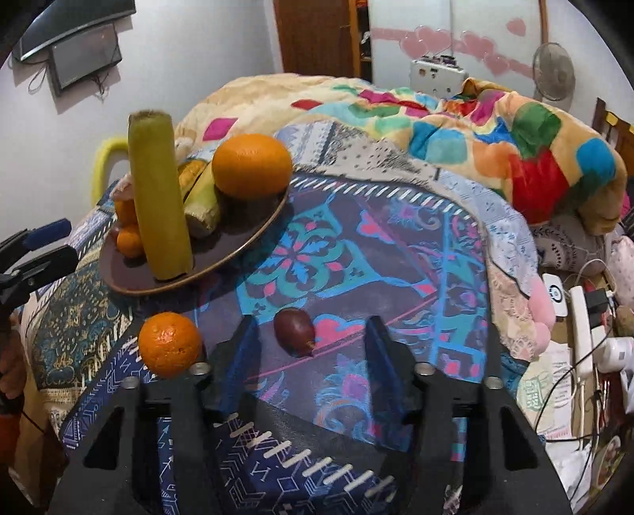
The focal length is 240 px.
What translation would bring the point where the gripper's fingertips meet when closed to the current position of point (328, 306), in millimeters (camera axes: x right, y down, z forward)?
(10, -12, 11)

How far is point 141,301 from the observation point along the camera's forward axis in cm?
15.4

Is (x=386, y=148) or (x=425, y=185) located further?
(x=386, y=148)

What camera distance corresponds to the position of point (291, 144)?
15.30 inches

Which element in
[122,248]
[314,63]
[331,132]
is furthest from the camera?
[314,63]

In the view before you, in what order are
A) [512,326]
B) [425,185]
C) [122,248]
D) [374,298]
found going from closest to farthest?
[374,298] < [122,248] < [425,185] < [512,326]

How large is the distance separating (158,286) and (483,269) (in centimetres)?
21.9

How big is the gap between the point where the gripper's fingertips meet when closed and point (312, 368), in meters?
0.022

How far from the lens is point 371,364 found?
0.371ft

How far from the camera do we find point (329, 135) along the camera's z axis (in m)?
0.354

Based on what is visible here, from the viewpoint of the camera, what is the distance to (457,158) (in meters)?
0.354

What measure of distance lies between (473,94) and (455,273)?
38.10 inches

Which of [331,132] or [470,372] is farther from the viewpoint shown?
[331,132]

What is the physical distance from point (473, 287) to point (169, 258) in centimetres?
19.6

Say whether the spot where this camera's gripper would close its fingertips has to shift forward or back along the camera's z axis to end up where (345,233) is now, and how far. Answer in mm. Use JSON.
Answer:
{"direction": "forward", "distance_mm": 48}

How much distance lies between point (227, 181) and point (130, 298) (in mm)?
121

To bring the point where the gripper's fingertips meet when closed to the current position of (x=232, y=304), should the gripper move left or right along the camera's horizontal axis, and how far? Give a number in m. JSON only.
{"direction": "left", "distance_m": 0.050}

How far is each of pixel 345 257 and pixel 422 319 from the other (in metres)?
0.065

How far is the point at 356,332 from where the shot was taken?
0.415 feet

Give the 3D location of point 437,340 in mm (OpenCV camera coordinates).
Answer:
(69, 42, 115)

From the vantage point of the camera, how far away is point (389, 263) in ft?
0.506

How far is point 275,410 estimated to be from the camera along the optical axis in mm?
102

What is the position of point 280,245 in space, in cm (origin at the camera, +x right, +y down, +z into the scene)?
(-2.1, -1.3, 17.7)

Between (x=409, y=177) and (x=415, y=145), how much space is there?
24.7 centimetres

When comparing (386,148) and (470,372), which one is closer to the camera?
(470,372)

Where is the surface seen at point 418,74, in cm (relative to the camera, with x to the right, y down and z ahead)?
(67.7, -117.3, 107.7)

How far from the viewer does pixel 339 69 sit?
6.199ft
